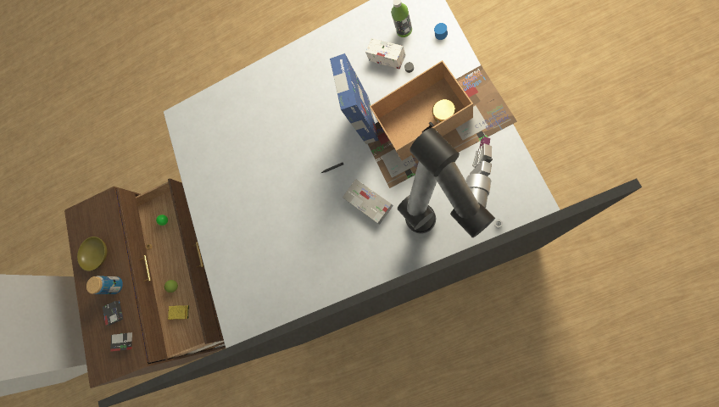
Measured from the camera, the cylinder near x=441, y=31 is 5 feet away.
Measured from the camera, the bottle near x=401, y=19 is 5 feet away.
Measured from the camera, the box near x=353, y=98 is 4 feet away.
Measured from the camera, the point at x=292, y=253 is 5 feet away.
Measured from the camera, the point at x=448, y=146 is 3 feet away.
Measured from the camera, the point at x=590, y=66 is 7 feet away.
